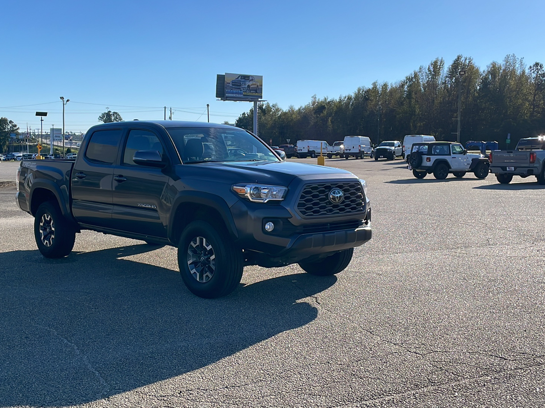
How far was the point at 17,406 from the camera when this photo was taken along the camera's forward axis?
3.55 m

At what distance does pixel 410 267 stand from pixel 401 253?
3.49ft

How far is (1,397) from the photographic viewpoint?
12.1 ft

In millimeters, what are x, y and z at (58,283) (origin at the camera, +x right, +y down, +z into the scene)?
(-2488, 926, 6826)

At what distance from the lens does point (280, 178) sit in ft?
19.0

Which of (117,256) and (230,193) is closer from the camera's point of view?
(230,193)

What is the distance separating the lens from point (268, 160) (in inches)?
279

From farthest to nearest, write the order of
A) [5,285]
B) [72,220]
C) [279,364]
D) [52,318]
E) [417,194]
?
1. [417,194]
2. [72,220]
3. [5,285]
4. [52,318]
5. [279,364]

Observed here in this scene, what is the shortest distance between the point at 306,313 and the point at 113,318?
1815mm

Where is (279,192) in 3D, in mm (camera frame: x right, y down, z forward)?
(61, -106, 5700)

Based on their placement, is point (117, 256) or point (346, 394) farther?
point (117, 256)

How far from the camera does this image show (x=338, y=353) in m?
4.59

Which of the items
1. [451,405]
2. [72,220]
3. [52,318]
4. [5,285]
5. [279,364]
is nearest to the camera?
[451,405]

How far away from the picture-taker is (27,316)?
5501mm

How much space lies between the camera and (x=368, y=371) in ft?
13.8

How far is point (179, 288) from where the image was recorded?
6.66 metres

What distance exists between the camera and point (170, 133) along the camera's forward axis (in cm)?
682

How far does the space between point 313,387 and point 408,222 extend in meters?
8.81

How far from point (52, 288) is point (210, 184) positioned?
7.37ft

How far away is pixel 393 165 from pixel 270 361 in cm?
4228

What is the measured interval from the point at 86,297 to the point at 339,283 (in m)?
2.84

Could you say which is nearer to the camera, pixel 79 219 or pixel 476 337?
pixel 476 337

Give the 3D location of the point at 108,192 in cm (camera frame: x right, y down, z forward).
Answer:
(-202, -14, 724)
